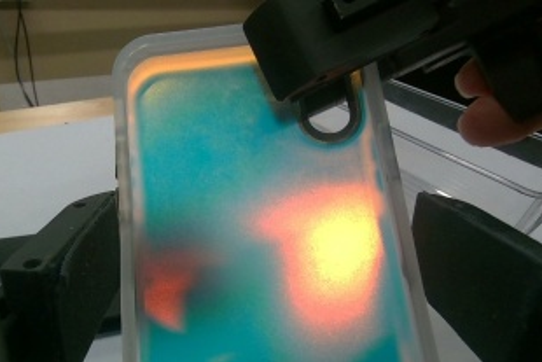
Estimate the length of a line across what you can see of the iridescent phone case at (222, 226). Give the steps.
Physical size ≈ 6.4 cm
Edge pixels: (121, 230), (404, 220)
Apparent size = √((404 - 121)² + (230 - 220)²) = 283 px
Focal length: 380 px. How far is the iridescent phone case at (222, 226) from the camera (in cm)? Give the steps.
Distance = focal length · physical size / apparent size = 380 · 6.4 / 283 = 8.6 cm
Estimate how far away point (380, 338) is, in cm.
8.0
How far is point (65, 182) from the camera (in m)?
0.296
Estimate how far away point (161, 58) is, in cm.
9.5
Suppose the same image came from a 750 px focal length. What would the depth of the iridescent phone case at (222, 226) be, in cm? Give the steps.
Distance = focal length · physical size / apparent size = 750 · 6.4 / 283 = 17.0 cm
